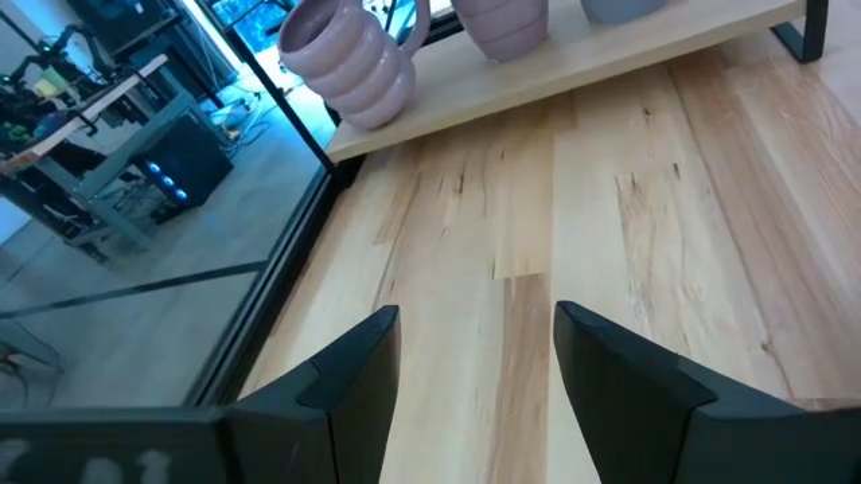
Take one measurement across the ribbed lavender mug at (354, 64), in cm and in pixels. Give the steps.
Real size ≈ 11.5 cm
Opposite edges: (284, 64), (412, 64)
Size in the image = 412 - 284 = 128 px
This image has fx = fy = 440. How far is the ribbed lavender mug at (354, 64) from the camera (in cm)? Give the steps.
Depth = focal length × real size / size in the image = 440 × 11.5 / 128 = 39.5 cm
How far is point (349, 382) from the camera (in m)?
0.066
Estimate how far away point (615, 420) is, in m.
0.077
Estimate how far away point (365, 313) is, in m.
0.320
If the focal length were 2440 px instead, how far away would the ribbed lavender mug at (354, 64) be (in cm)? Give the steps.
Depth = focal length × real size / size in the image = 2440 × 11.5 / 128 = 219.2 cm
